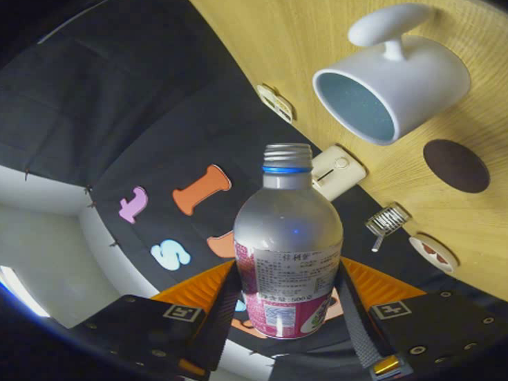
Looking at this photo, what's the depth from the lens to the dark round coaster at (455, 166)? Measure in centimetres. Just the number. 19.1
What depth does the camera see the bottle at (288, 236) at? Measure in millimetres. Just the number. 103
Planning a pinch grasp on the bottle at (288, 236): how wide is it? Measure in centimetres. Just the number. 5.7
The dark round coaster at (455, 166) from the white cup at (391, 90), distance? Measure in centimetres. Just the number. 18.2
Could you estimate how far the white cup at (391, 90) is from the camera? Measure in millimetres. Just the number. 83
